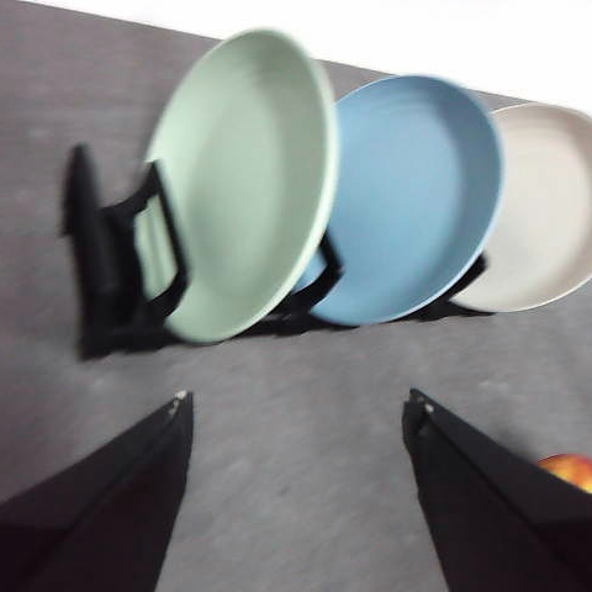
(1) Which half of the photo, right or left, would you crop off to keep the apple?
Solution: left
(2) If the robot shifts sideways to the camera's left, does it go away from or toward the light blue plate at column 421, row 159?
Solution: away from
(3) To move the apple toward the frame edge it is already nearest, should the wrist yaw right or left?
Solution: left
